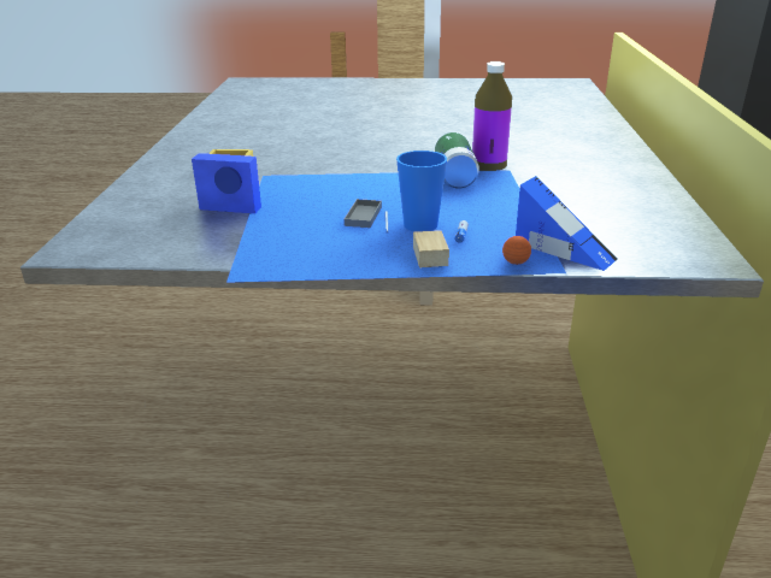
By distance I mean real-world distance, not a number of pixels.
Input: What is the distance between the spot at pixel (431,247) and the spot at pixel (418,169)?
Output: 12.4 cm
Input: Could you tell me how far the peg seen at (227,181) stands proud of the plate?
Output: 0.7 cm
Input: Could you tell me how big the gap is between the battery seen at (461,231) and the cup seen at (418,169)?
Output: 3.3 cm
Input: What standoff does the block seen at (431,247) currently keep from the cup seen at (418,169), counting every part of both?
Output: 4.9 cm
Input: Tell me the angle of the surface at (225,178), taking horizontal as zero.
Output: 90 deg
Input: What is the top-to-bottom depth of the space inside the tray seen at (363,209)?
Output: 1.1 cm
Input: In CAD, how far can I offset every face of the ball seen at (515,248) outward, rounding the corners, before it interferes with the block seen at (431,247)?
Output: 7.5 cm
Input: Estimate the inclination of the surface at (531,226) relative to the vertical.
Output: 0 deg
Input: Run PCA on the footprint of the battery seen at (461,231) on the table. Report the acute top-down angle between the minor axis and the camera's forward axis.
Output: 77 deg
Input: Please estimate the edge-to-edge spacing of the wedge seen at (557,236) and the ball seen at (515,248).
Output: 3.4 cm
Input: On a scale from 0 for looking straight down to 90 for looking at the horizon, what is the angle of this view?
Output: 60 deg
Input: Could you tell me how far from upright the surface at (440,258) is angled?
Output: 0 deg
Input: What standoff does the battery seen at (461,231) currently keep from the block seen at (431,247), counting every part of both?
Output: 2.5 cm
